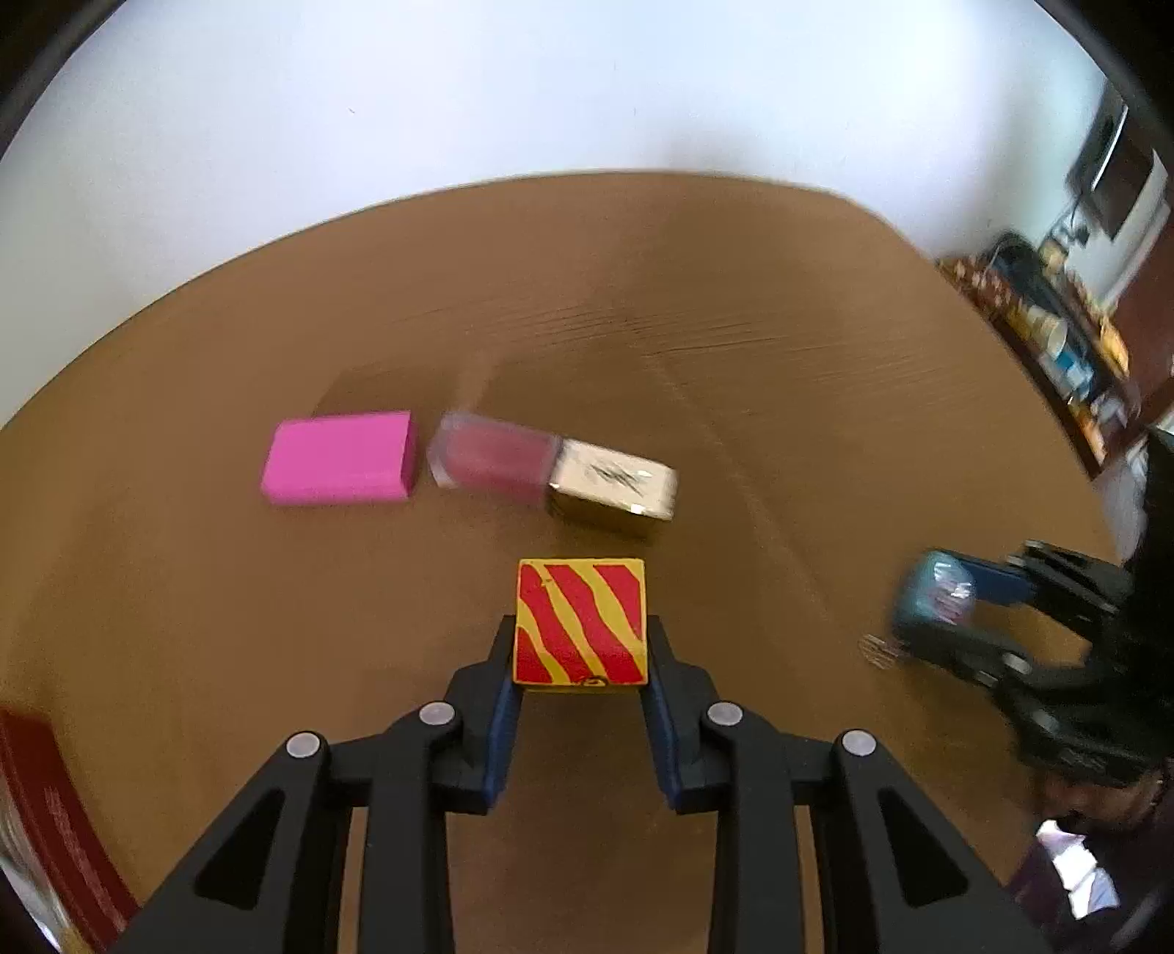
**Does the pink box at (341, 456) appear somewhere other than right of the photo's centre?**
yes

**If they were exactly equal in size, which would fill less of the frame: the block at (580, 624) or the perfume bottle at (551, 478)?**
the perfume bottle

**Scanning the photo from its right edge to its left, does the centre come after or before the pink box at (341, 456)?**
before

